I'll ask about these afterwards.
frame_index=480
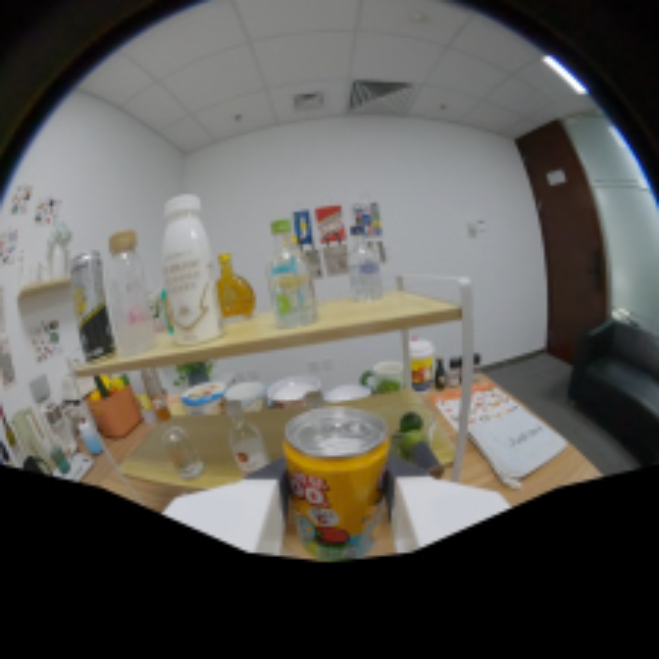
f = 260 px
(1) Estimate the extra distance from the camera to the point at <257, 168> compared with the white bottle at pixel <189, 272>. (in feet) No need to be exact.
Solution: roughly 5 feet
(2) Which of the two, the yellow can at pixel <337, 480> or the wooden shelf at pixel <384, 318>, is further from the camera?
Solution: the wooden shelf
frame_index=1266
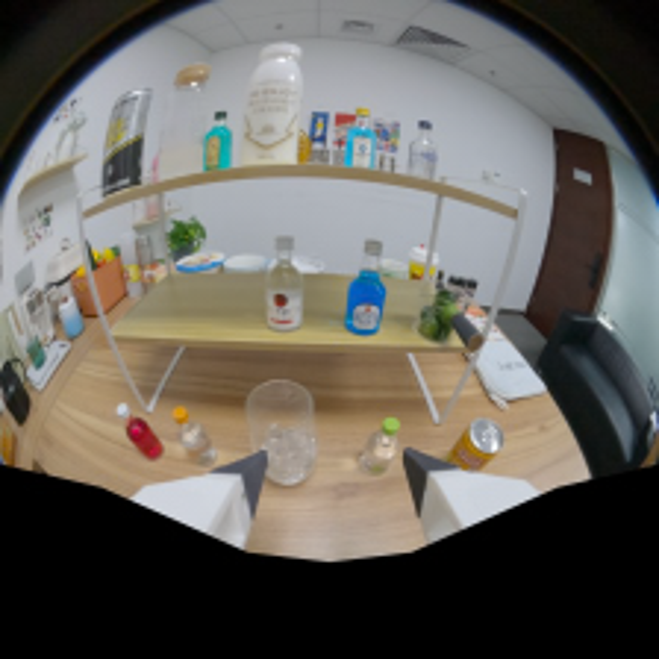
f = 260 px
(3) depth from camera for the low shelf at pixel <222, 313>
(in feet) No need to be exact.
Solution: roughly 1 foot
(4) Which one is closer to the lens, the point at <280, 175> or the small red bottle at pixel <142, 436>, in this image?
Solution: the point at <280, 175>
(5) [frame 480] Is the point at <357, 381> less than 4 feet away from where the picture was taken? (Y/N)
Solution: N
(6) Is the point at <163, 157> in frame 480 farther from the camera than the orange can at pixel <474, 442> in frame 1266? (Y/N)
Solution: Y
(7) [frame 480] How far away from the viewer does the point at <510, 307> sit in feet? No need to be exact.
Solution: roughly 7 feet
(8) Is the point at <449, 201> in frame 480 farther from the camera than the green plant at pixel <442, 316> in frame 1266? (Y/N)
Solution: Y
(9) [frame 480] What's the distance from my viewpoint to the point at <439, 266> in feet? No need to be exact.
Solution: roughly 7 feet
